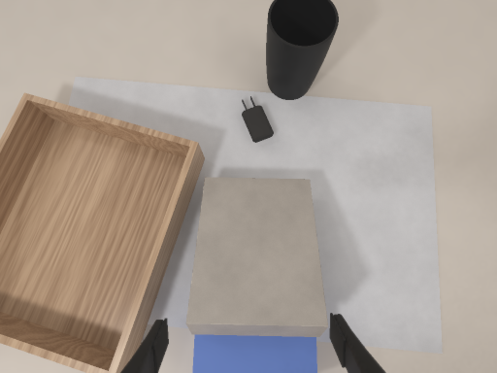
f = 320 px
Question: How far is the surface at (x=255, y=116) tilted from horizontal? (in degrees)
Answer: 0 degrees

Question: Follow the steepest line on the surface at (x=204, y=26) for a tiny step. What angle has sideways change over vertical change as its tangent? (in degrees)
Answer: 90 degrees

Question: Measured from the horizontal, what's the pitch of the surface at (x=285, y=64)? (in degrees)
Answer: 88 degrees

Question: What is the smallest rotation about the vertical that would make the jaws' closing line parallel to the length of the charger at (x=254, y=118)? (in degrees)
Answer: 70 degrees

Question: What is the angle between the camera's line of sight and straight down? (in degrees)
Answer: 13 degrees

